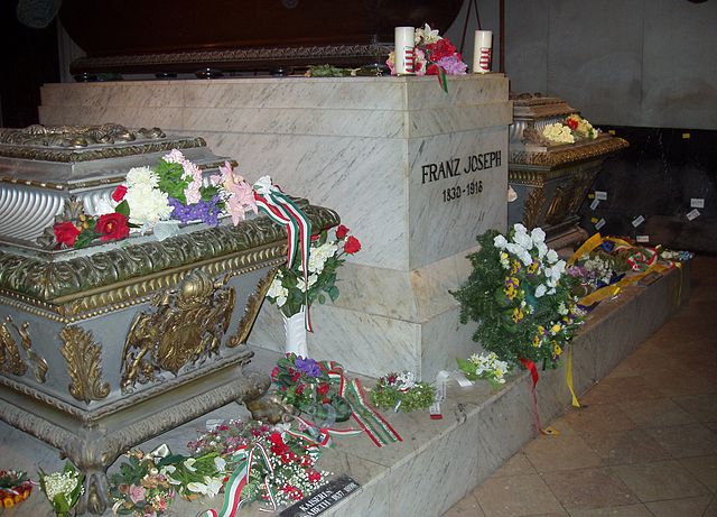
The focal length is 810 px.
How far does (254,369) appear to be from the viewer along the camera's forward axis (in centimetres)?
396

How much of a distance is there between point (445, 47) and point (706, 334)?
300cm

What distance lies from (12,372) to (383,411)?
1.63 metres

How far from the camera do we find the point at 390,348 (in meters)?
4.13

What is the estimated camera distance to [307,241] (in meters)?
3.52

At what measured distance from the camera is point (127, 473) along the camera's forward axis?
299cm

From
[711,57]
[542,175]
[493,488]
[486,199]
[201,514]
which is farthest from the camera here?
[711,57]

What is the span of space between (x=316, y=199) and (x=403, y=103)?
2.55 feet

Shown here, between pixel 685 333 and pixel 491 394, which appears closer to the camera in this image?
pixel 491 394

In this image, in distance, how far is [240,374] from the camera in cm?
353

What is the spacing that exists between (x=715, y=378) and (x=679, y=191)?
3484mm

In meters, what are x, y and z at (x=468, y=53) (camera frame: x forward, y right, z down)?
(9.32, 1.27, -2.36)

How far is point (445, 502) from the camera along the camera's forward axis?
11.8 feet

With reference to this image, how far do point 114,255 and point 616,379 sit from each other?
3375 millimetres

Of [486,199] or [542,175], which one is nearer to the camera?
[486,199]

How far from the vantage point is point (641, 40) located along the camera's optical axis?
26.1 ft

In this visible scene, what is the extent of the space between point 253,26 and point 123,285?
330 centimetres

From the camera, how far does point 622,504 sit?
359cm

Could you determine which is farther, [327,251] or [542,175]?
[542,175]

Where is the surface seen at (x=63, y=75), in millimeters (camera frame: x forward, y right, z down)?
(9125, -3329, -2059)

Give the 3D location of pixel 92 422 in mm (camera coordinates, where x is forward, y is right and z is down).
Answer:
(2932, -964, 593)

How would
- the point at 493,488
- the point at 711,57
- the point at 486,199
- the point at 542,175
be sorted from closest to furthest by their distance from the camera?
the point at 493,488, the point at 486,199, the point at 542,175, the point at 711,57

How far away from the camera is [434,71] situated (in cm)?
421
